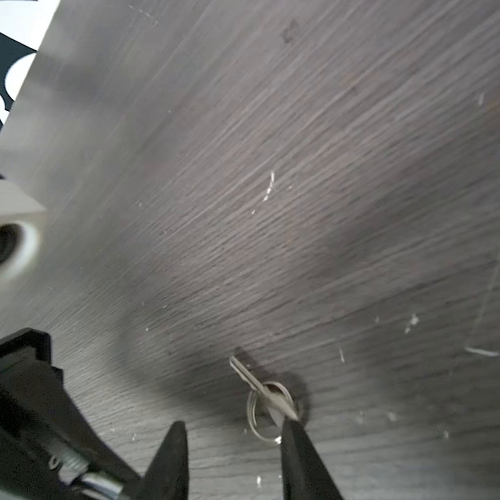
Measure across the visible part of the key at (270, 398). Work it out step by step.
True span ~ 3.6 cm
Edge pixels: (230, 365), (297, 420)
Apparent span = sqrt((297 - 230)**2 + (420 - 365)**2) = 87 px
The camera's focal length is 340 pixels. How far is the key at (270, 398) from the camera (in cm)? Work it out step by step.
Distance = focal length * true span / apparent span = 340 * 3.6 / 87 = 14.1 cm
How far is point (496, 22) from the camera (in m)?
0.095
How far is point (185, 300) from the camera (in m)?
0.178
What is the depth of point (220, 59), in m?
0.174
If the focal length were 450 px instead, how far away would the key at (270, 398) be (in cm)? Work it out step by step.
Distance = focal length * true span / apparent span = 450 * 3.6 / 87 = 18.6 cm
